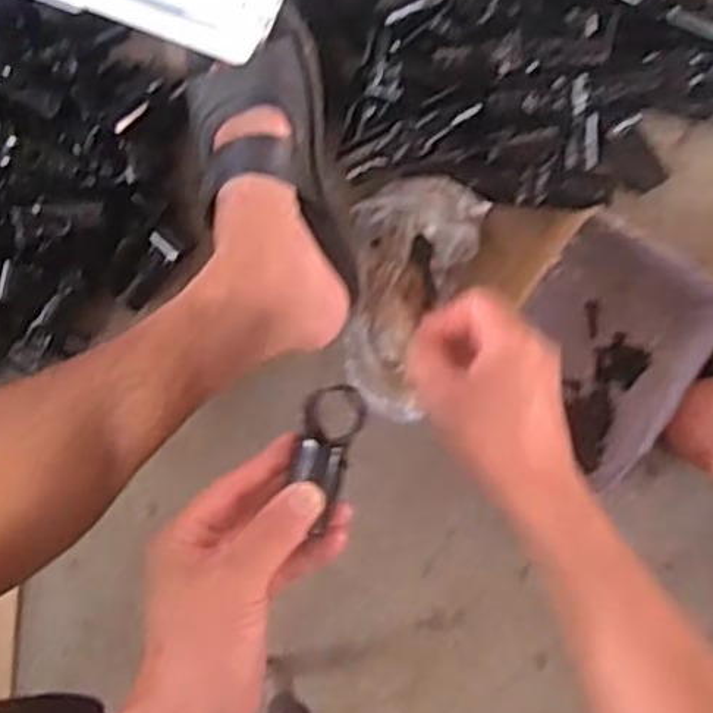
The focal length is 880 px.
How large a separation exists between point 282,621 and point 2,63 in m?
0.522

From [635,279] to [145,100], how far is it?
44.2cm

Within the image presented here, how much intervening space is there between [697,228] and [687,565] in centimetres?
28.1

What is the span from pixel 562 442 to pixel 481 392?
51 mm

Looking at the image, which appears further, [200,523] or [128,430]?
[128,430]

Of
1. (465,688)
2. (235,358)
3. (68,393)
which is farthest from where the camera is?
(465,688)

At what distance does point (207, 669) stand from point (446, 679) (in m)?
0.400

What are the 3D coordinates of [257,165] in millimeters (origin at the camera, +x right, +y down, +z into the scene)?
(-78, -151, 683)

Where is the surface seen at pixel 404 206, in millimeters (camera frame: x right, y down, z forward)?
(38, -127, 747)

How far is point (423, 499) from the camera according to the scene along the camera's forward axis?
77.6 cm

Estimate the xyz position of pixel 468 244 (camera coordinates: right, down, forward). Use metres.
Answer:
(0.091, -0.096, 0.756)

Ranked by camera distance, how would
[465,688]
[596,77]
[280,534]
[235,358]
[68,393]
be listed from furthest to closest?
[465,688], [596,77], [235,358], [68,393], [280,534]

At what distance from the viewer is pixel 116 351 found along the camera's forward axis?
0.594 m

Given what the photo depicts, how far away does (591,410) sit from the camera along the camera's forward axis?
79.3 cm

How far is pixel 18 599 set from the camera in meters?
0.761

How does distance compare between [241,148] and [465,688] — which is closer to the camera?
[241,148]

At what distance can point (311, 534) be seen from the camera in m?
0.510

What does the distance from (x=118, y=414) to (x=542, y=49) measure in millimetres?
435

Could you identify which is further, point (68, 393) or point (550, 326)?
point (550, 326)

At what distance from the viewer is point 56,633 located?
77.4 cm

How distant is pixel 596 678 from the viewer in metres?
0.497

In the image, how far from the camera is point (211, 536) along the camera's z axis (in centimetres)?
49.0

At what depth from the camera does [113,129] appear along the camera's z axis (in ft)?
2.270
